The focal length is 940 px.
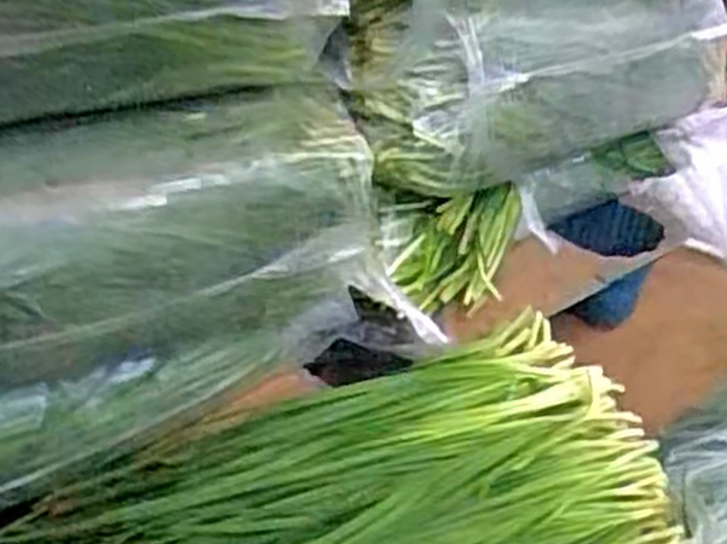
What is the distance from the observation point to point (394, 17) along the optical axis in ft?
2.97

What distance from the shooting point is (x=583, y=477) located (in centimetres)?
73.9

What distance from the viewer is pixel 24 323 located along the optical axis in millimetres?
697

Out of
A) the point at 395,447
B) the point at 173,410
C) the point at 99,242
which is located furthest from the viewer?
the point at 173,410

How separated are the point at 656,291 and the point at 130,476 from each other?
0.80 metres

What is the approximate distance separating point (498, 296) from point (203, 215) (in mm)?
404

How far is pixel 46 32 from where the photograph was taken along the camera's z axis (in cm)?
66.4

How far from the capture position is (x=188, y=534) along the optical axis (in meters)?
0.75

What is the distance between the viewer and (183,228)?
2.494ft

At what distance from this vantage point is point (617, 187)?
1246 mm

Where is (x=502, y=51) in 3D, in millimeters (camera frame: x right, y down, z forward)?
(142, -226, 960)

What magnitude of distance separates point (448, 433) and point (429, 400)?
46mm

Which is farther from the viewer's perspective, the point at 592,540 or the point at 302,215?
the point at 302,215

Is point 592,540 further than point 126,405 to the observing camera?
No

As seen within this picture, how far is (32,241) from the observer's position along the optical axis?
69.5 centimetres

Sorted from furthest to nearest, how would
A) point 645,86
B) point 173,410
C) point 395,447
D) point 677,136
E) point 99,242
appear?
point 677,136
point 645,86
point 173,410
point 395,447
point 99,242

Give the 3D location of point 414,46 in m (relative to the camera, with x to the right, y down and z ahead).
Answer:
(0.049, -0.218, 0.906)

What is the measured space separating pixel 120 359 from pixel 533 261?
50.9cm

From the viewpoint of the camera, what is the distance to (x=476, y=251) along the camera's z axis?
1.03 m

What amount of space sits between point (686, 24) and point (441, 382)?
54.9 cm

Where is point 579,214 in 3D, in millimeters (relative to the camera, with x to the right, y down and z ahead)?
(286, -76, 1239)

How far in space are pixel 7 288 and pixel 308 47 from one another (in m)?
0.33

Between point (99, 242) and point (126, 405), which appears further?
point (126, 405)
